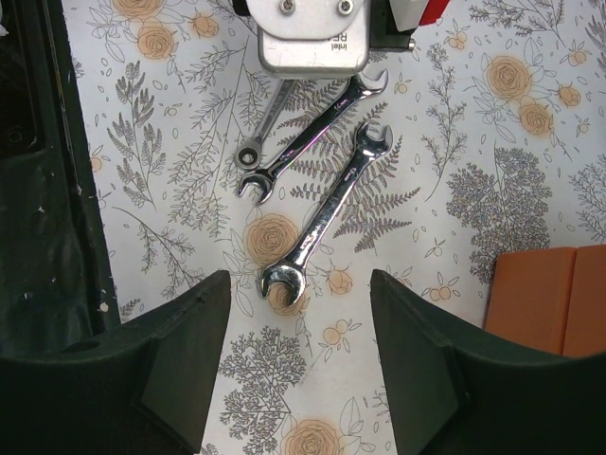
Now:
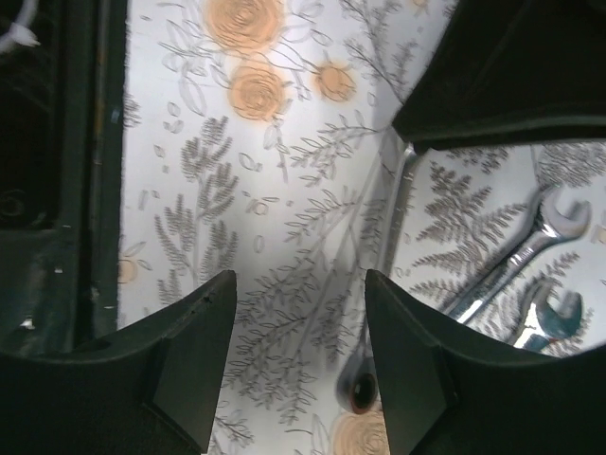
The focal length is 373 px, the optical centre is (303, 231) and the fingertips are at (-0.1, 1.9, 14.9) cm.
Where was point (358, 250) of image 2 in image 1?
[239, 126]
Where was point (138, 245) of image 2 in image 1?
[99, 147]
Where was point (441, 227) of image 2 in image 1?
[292, 101]
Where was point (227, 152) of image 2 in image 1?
[144, 81]
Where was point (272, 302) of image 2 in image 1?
[190, 166]
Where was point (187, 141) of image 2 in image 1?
[118, 80]
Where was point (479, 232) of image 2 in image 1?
[317, 101]
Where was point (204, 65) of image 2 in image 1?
[118, 31]
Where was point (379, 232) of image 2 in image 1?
[250, 112]
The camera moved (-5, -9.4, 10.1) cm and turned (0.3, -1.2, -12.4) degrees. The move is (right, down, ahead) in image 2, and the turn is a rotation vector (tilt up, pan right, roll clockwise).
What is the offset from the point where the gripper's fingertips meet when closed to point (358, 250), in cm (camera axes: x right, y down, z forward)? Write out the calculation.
In image 1: (239, 126)
Lens distortion: small
Corrected for the turn = (239, 126) rotated by (-0.3, 1.2, 12.4) degrees = (271, 118)
Disparity in y = 118 - 250 = -132 px
Pixels from centre = 118 - 231 = -113 px
Depth = (focal length * move down - pixels from centre * move ahead) / disparity = (373 * (-9.4) - (-113) * 10.1) / (-132) = (-3506.2 - (-1141.3)) / (-132) = -2364.9 / (-132) = 17.9 cm
Right of the camera = (x - centre x) * depth / focal length = (358 - 303) * 17.9 / 373 = 2.6 cm
Down from the camera = (y - centre y) * depth / focal length = (250 - 231) * 17.9 / 373 = 0.9 cm
Offset = (right, down, depth) - fingertips = (2.6, 0.9, 17.9) - (-0.1, 1.9, 14.9) = (2.7, -1.0, 3.0) cm
Is that point where the fingertips would close? no
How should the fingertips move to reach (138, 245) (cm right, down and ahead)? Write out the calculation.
In image 1: (99, 147)
Lens distortion: small
Corrected for the turn = (99, 147) rotated by (-0.3, 1.2, 12.4) degrees = (131, 109)
Disparity in y = 109 - 245 = -136 px
Pixels from centre = 109 - 231 = -122 px
Depth = (focal length * move down - pixels from centre * move ahead) / disparity = (373 * (-9.4) - (-122) * 10.1) / (-136) = (-3506.2 - (-1232.2)) / (-136) = -2274 / (-136) = 16.7 cm
Right of the camera = (x - centre x) * depth / focal length = (138 - 303) * 16.7 / 373 = -7.4 cm
Down from the camera = (y - centre y) * depth / focal length = (245 - 231) * 16.7 / 373 = 0.6 cm
Offset = (right, down, depth) - fingertips = (-7.4, 0.6, 16.7) - (-0.1, 1.9, 14.9) = (-7.3, -1.3, 1.8) cm
Is that point where the fingertips would close? no
